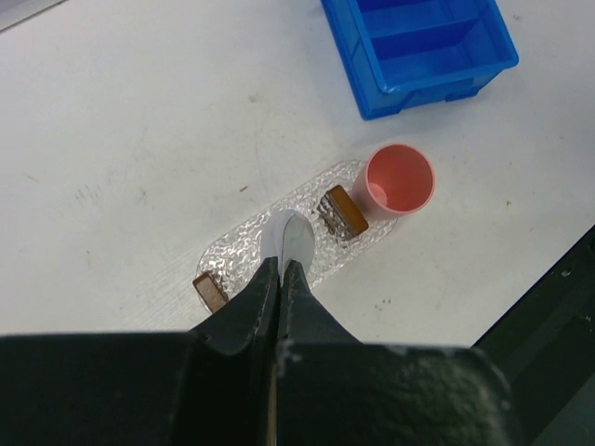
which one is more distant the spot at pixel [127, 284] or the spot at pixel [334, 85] spot at pixel [334, 85]
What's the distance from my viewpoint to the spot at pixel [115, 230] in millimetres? 444
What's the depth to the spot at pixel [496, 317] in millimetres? 487
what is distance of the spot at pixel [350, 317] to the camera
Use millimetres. 462
